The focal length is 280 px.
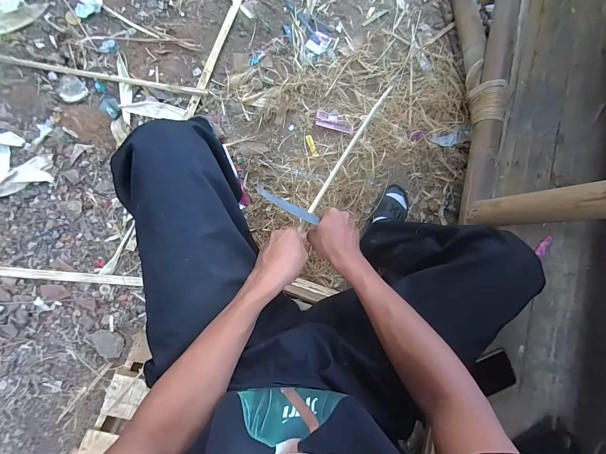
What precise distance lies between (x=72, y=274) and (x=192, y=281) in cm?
62.6

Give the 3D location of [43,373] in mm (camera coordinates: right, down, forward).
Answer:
(-680, 384, 730)

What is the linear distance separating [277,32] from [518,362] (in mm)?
1086

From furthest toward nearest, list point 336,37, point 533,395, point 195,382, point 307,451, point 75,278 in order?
1. point 336,37
2. point 75,278
3. point 533,395
4. point 195,382
5. point 307,451

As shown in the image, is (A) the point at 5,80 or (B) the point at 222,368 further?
(A) the point at 5,80

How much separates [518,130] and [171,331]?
2.704 feet

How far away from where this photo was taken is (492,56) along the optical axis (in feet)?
2.297

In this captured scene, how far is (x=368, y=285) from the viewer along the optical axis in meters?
0.396

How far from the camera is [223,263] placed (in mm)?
371

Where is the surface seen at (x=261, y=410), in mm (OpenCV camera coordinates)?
(-46, 199, 303)

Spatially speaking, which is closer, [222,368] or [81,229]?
[222,368]

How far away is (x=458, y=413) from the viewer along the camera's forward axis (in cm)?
27.0

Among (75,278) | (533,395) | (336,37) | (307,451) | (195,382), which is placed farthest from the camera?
(336,37)

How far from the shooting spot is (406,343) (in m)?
0.340

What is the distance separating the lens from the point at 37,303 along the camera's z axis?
2.392 feet

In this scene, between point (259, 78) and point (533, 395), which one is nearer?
point (533, 395)

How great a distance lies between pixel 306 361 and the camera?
37.1cm

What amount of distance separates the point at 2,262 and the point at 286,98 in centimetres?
87.5

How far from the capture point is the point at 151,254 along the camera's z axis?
0.343 meters

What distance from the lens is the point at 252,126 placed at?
2.779 feet

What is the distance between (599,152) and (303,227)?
793 millimetres

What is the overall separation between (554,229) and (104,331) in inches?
45.79

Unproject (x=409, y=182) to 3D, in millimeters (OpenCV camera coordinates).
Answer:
(342, -142, 893)
